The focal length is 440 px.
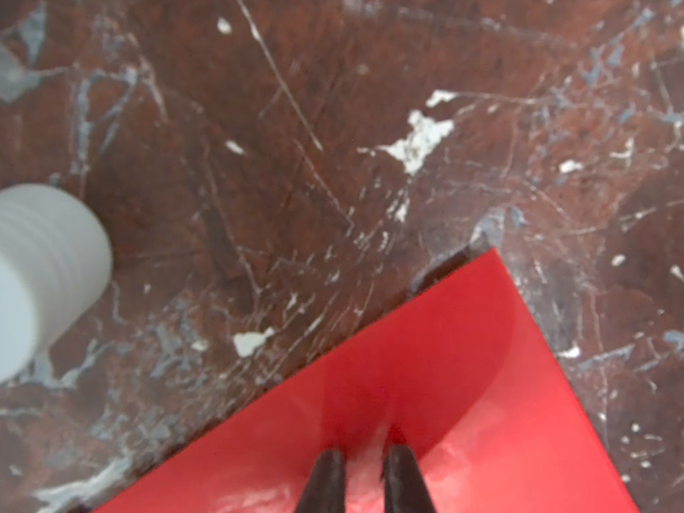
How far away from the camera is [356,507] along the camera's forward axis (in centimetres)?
10.4

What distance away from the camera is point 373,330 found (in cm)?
9.0

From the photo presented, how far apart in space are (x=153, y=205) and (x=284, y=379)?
0.041 meters

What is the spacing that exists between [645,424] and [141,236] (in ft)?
0.379

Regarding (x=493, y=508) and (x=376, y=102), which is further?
(x=493, y=508)

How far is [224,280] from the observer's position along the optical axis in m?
0.088

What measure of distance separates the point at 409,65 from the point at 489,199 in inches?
1.10

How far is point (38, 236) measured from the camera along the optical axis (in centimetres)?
6.9

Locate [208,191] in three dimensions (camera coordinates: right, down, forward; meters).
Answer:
(-0.024, -0.011, 0.082)

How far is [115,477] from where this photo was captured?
0.102 meters

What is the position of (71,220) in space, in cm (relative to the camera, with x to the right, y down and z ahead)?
(-4.5, -0.6, 7.7)

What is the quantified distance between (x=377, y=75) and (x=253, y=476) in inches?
3.21

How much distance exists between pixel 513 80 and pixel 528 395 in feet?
0.201

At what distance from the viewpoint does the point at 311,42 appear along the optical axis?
7.4 cm

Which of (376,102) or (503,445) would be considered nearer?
(376,102)

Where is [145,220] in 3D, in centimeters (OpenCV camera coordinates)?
(-3.6, -0.6, 8.3)

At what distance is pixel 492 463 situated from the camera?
4.00 inches

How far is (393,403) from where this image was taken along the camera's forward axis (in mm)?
95

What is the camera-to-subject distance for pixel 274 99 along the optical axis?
0.077 m

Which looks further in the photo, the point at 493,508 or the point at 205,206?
the point at 493,508

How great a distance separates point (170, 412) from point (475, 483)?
0.225ft
